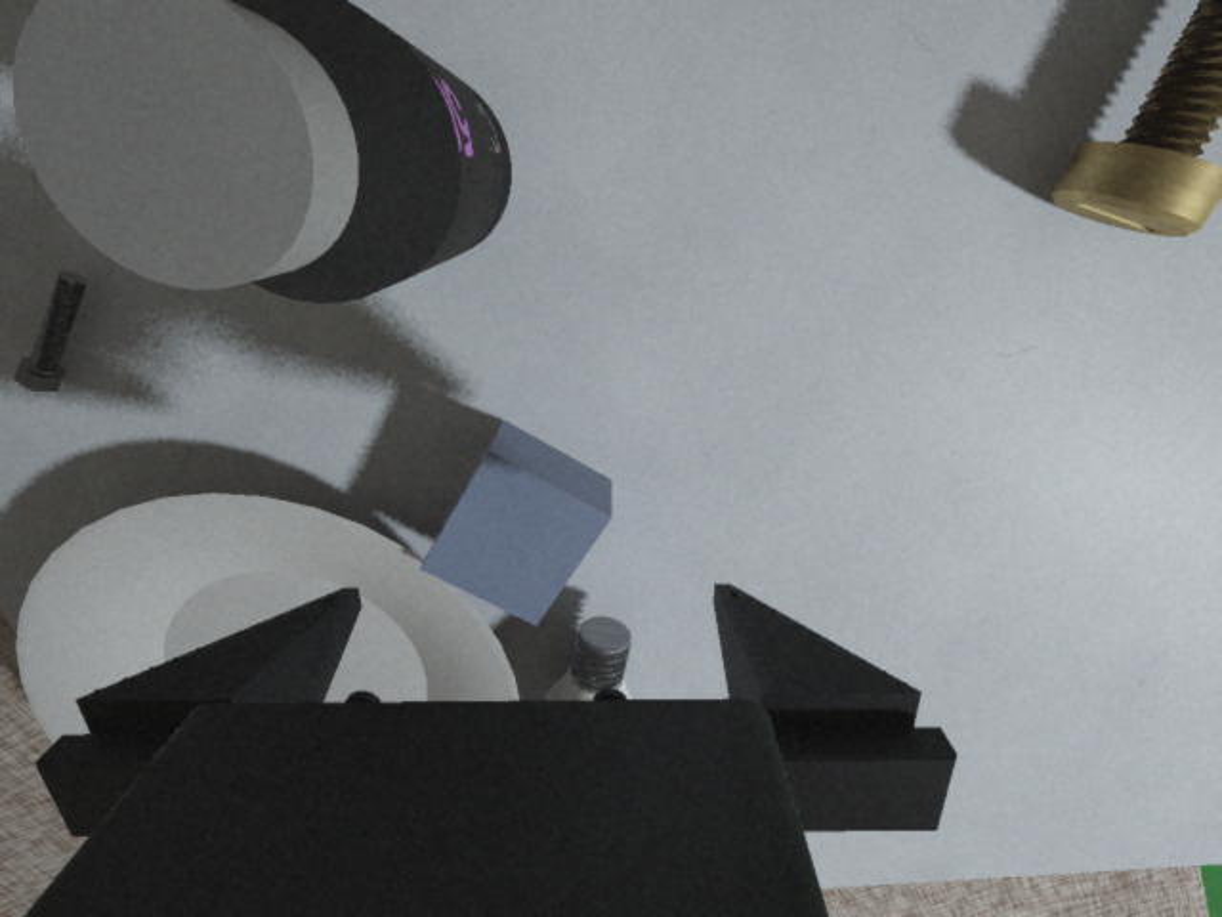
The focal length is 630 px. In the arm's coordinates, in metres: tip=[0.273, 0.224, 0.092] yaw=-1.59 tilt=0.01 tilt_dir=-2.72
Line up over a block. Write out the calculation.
Block: at (522, 524)
Where the gripper would land: (549, 522)
Error right in the picture ≈ -0.007 m
Error up in the picture ≈ -0.001 m
Picture right, in the arm's axes = (cos(yaw), sin(yaw)) = (cos(-1.59), sin(-1.59)) = (-0.019, -1.000)
Picture up, in the arm's axes = (-sin(yaw), cos(yaw)) = (1.000, -0.019)
Move = error right × picture right + error up × picture up = -0.007 × (-0.019, -1.000) + (-0.001) × (1.000, -0.019) = (-0.001, 0.007) m
Goal = tip + move = (0.273, 0.224) + (-0.001, 0.007) = (0.272, 0.231) m
Length of the move = √((-0.001)² + 0.007²) = 0.007 m
Lined up before the move (within 0.02 m)? 0.007 < 0.02, so yes
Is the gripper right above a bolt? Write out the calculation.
Bolt: at (52, 337)
Where the gripper would land: (549, 522)
Error right in the picture ≈ -0.130 m
Error up in the picture ≈ 0.048 m
Picture right, in the arm's axes = (cos(yaw), sin(yaw)) = (cos(-1.59), sin(-1.59)) = (-0.019, -1.000)
Picture up, in the arm's axes = (-sin(yaw), cos(yaw)) = (1.000, -0.019)
Move = error right × picture right + error up × picture up = -0.130 × (-0.019, -1.000) + 0.048 × (1.000, -0.019) = (0.050, 0.129) m
Goal = tip + move = (0.273, 0.224) + (0.050, 0.129) = (0.323, 0.353) m
Length of the move = √(0.050² + 0.129²) = 0.138 m
Lined up (within 0.02 m)? 0.138 ≥ 0.02, so no
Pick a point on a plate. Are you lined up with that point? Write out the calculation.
Plate: at (233, 581)
Where the gripper would land: (549, 522)
Error right in the picture ≈ -0.104 m
Error up in the picture ≈ -0.032 m
Picture right, in the arm's axes = (cos(yaw), sin(yaw)) = (cos(-1.59), sin(-1.59)) = (-0.019, -1.000)
Picture up, in the arm's axes = (-sin(yaw), cos(yaw)) = (1.000, -0.019)
Move = error right × picture right + error up × picture up = -0.104 × (-0.019, -1.000) + (-0.032) × (1.000, -0.019) = (-0.030, 0.105) m
Goal = tip + move = (0.273, 0.224) + (-0.030, 0.105) = (0.243, 0.329) m
Length of the move = √((-0.030)² + 0.105²) = 0.109 m
Lined up (within 0.02 m)? 0.109 ≥ 0.02, so no
